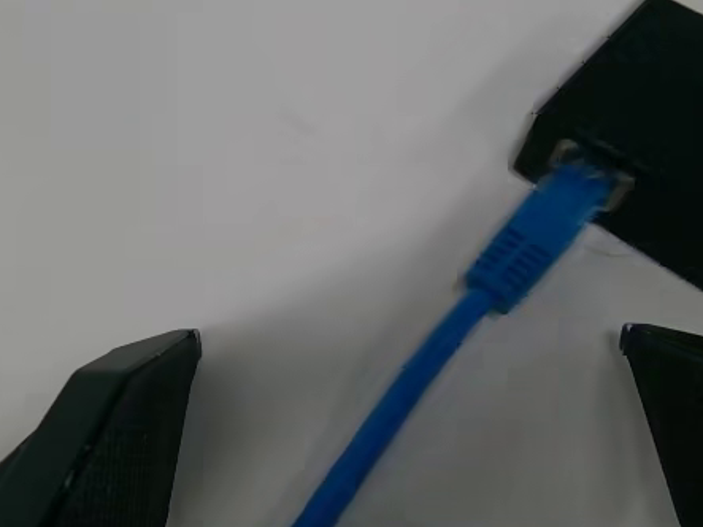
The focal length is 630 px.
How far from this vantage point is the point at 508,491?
0.098 metres

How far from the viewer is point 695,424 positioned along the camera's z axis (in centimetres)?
7.9

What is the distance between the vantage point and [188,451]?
3.92 inches

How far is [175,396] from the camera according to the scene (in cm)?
8.6

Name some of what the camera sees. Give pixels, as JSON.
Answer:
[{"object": "blue Ethernet cable", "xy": [405, 388]}]

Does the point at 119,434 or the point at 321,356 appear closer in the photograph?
the point at 119,434

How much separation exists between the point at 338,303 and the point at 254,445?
0.096 feet

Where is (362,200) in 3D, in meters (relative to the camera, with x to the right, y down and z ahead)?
(0.002, -0.012, 0.126)

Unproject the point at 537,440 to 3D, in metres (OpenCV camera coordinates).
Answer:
(0.031, 0.029, 0.102)

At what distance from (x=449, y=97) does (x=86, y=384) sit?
3.94 inches

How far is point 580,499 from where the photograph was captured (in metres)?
0.098

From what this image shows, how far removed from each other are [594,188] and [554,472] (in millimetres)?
48

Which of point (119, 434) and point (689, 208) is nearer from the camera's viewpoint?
point (119, 434)

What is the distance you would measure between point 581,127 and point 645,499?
0.063 metres

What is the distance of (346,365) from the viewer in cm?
10.8

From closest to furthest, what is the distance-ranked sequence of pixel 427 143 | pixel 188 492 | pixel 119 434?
1. pixel 119 434
2. pixel 188 492
3. pixel 427 143

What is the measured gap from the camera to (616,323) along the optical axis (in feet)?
0.375

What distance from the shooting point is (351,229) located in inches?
4.83
